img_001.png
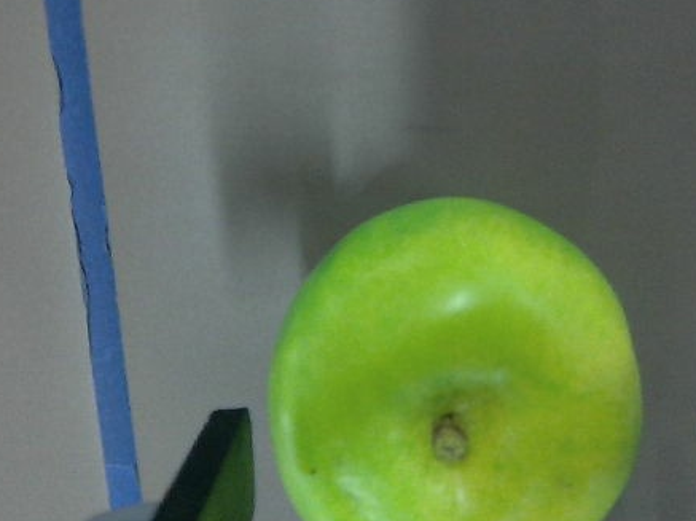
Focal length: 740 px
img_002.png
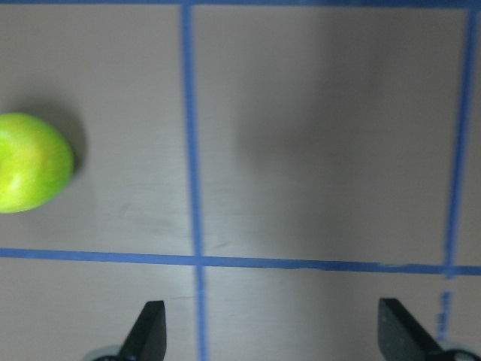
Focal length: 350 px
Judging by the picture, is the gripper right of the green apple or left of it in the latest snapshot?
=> Right.
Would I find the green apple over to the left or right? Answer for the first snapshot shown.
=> Right.
